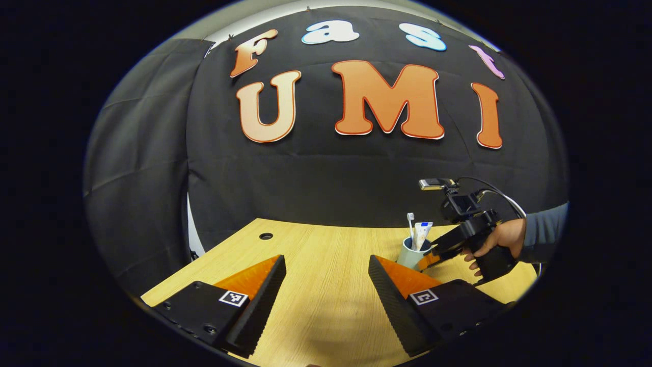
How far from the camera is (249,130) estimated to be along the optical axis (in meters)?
0.624

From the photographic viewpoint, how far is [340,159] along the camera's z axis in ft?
1.883

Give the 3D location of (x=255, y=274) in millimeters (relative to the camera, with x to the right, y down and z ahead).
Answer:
(-54, 77, 101)

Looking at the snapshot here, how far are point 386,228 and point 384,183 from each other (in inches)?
8.82

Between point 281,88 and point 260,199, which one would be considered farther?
point 260,199

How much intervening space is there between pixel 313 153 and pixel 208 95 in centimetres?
77.1

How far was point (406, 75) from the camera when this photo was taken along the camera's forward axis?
0.391 m

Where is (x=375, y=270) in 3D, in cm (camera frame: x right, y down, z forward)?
(4.5, 8.7, 12.6)

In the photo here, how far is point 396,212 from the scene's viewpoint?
59.8cm

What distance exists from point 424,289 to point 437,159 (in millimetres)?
558

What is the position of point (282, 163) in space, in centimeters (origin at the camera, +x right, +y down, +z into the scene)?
(-17.5, -10.6, 64.1)

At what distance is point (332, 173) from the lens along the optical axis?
601mm

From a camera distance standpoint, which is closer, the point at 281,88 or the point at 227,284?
the point at 227,284

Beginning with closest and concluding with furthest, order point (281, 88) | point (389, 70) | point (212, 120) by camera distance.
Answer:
point (389, 70), point (281, 88), point (212, 120)

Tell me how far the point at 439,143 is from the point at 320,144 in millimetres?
436

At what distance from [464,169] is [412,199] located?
26.1 cm

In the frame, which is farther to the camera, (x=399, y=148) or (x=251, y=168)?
(x=251, y=168)

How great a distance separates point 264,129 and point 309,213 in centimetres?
45.3

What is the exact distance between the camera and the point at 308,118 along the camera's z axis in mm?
545

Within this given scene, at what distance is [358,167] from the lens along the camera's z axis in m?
0.567

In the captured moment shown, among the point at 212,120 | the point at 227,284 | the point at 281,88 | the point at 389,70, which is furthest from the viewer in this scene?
the point at 212,120

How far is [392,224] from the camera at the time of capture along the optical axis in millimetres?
620

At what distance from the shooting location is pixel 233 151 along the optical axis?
0.681m
